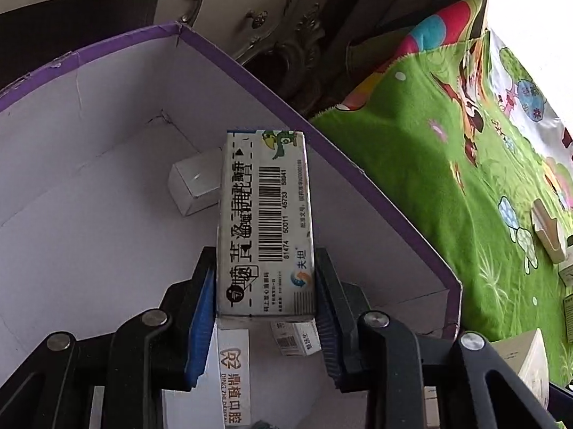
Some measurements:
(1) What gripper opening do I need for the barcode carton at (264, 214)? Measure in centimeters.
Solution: 3.2 cm
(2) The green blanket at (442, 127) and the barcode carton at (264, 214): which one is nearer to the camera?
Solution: the barcode carton
